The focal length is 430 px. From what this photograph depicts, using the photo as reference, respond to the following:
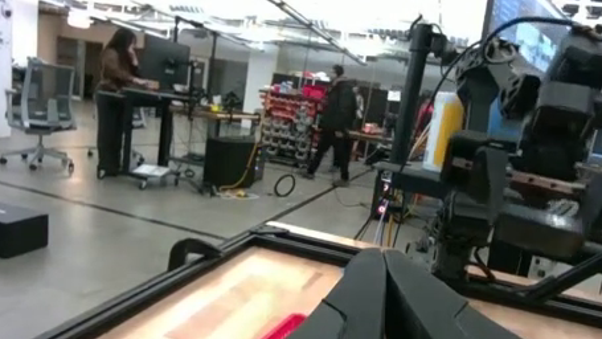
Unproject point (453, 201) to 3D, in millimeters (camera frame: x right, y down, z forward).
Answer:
(250, 53, 680)

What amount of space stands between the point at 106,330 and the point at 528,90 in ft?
1.780

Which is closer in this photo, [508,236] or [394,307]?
[394,307]

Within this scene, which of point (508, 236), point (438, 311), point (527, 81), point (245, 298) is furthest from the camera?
point (245, 298)

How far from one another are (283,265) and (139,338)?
0.288 metres

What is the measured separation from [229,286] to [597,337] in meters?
0.554

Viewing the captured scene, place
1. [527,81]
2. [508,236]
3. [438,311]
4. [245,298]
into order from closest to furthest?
[438,311] → [508,236] → [527,81] → [245,298]

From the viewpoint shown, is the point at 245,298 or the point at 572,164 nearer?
the point at 572,164

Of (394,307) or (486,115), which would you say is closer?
(394,307)

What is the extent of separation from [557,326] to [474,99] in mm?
386

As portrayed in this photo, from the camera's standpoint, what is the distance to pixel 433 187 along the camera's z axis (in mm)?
952

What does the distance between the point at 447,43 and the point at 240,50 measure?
444.2 cm

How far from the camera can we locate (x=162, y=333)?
0.495 metres

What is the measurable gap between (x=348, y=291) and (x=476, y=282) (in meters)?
0.710

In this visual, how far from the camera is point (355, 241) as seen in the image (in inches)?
33.80

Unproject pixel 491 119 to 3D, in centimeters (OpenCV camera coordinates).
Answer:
(32.5, -8.5, 70.5)

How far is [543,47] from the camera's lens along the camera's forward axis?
1.162m

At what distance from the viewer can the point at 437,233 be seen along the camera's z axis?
720 millimetres

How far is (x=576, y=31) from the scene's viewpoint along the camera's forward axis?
40.4 cm

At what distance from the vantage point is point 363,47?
200.71 inches

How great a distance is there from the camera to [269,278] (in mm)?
668

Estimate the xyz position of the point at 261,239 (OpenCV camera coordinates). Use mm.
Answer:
(-71, 129, 799)

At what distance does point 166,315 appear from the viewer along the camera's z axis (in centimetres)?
53.2
